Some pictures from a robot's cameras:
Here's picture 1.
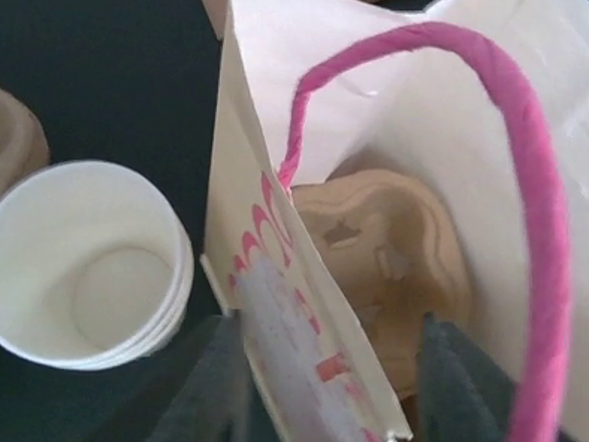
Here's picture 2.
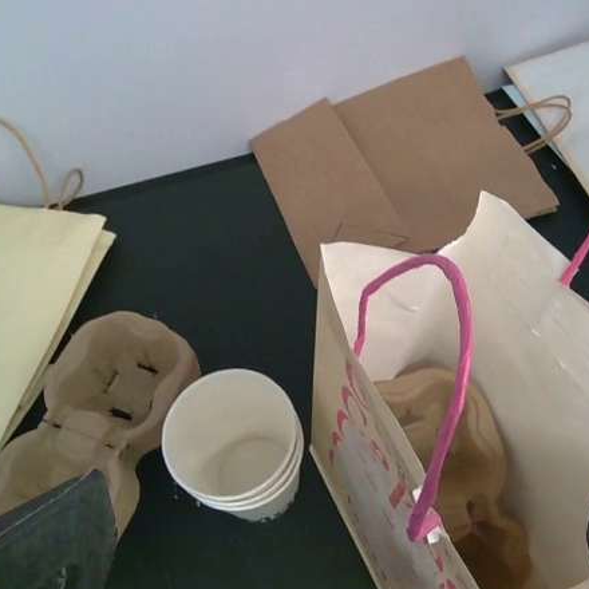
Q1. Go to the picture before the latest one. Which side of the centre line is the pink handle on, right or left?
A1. right

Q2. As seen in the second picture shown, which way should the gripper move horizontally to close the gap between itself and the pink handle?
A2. right

